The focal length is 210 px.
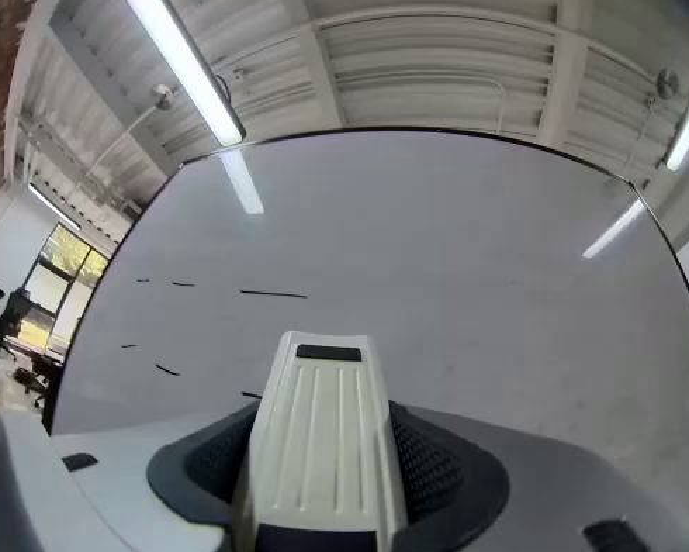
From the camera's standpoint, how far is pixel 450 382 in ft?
0.475

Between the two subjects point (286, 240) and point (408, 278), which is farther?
point (286, 240)

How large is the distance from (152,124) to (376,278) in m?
2.660

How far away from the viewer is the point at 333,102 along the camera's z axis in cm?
117.2

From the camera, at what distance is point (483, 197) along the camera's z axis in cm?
25.1

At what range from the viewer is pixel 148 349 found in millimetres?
176

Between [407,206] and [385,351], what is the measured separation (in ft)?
0.573

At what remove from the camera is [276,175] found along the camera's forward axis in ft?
1.069

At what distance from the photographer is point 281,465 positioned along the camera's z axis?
0.059 m

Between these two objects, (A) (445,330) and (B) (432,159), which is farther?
(B) (432,159)

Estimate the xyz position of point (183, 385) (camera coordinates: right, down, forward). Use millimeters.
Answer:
(-152, 104, 155)

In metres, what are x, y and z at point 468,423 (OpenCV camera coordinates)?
(0.094, 0.106, 0.126)

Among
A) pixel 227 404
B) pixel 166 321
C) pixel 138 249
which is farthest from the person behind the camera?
pixel 138 249

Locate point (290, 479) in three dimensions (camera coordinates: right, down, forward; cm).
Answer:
(-1.8, 7.2, 5.5)

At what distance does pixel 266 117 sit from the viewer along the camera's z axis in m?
1.381

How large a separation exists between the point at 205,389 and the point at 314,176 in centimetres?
30.7

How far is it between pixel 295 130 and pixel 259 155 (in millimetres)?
1419

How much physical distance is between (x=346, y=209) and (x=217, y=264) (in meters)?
0.173

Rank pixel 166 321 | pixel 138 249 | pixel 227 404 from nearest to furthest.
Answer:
pixel 227 404 < pixel 166 321 < pixel 138 249

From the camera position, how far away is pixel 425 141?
34.0cm

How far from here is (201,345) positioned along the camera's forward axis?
0.177 metres

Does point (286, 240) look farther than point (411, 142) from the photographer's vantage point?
No

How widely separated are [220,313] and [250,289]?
41 millimetres
